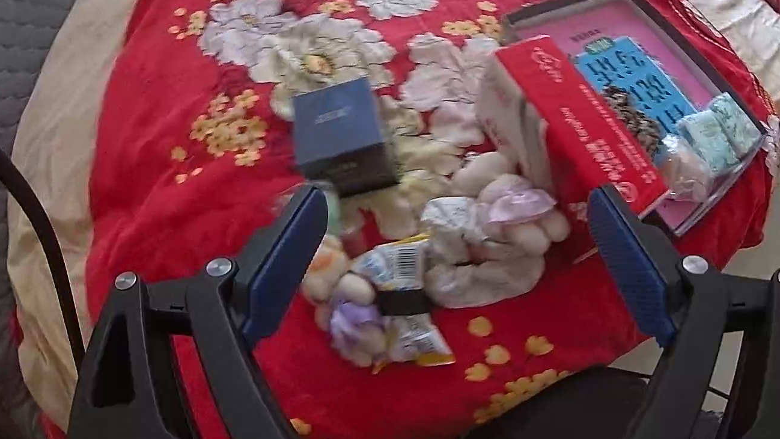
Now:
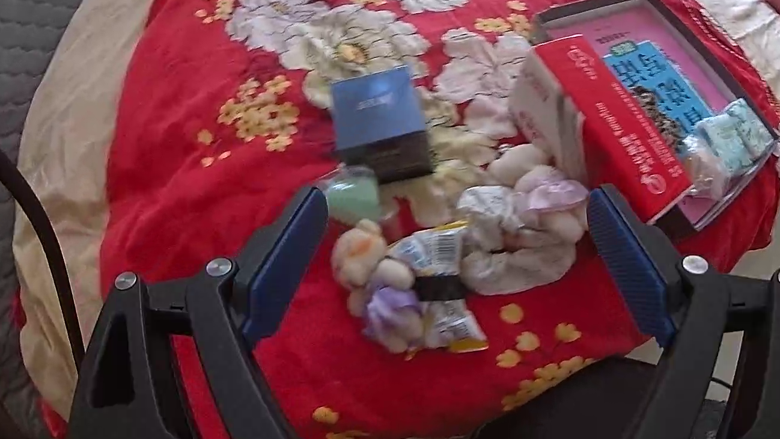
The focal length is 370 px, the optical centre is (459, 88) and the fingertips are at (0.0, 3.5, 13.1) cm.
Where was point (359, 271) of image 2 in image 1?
[321, 286]
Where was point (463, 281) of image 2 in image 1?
[428, 295]
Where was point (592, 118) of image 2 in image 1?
[556, 124]
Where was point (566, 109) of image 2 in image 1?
[528, 115]
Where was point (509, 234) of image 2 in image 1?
[474, 246]
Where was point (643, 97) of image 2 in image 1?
[615, 98]
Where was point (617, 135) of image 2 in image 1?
[583, 141]
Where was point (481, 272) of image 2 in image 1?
[445, 286]
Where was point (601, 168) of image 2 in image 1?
[565, 177]
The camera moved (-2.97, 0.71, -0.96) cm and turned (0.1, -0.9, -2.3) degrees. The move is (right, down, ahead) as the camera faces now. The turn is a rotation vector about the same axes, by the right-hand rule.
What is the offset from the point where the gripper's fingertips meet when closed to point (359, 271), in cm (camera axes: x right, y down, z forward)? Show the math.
Same point in image 1: (321, 286)
Lens distortion: too large to triangulate
Estimated depth ≈ 23.5 cm
Right of the camera ≈ -7.2 cm
Down from the camera ≈ 13.1 cm
From the fingertips = (right, down, depth) - fingertips = (-7.2, 13.1, 23.5) - (0.0, 3.5, 13.1) = (-7.2, 9.6, 10.4) cm
Between the fingers? no
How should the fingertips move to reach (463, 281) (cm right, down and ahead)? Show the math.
Same point in image 1: (428, 295)
Lens distortion: too large to triangulate
Estimated depth ≈ 25.9 cm
Right of the camera ≈ 0.3 cm
Down from the camera ≈ 15.0 cm
From the fingertips = (right, down, depth) - fingertips = (0.3, 15.0, 25.9) - (0.0, 3.5, 13.1) = (0.3, 11.5, 12.8) cm
Between the fingers? no
